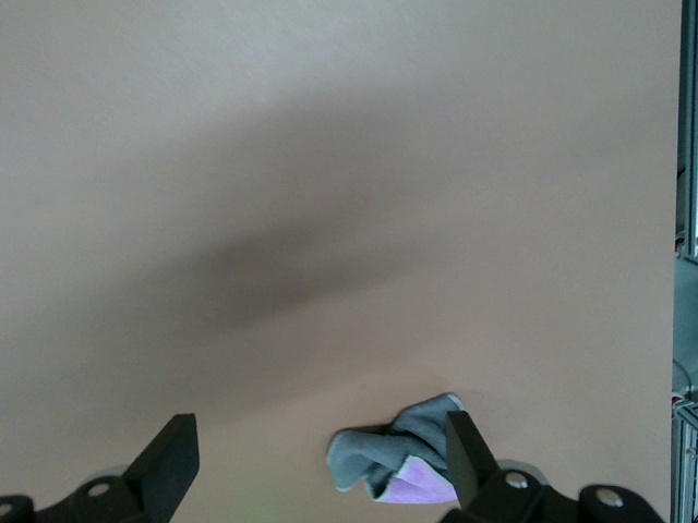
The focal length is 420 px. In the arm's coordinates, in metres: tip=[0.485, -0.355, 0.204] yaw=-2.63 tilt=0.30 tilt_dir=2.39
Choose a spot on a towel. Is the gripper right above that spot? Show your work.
Towel: pixel (398, 462)
Where the gripper would land: (312, 234)
Offset right in the picture ≈ 0.075 m
Offset up in the picture ≈ -0.232 m
Picture right, in the arm's axes = (cos(yaw), sin(yaw)) = (cos(-2.63), sin(-2.63)) = (-0.872, -0.490)
Picture up, in the arm's axes = (-sin(yaw), cos(yaw)) = (0.490, -0.872)
Move = offset right × picture right + offset up × picture up = 0.075 × (-0.872, -0.490) + (-0.232) × (0.490, -0.872) = (-0.179, 0.166) m
Goal = tip + move = (0.485, -0.355) + (-0.179, 0.166) = (0.306, -0.189) m
Distance to move = √((-0.179)² + 0.166²) = 0.244 m
Lined up (within 0.02 m)? 0.244 ≥ 0.02, so no
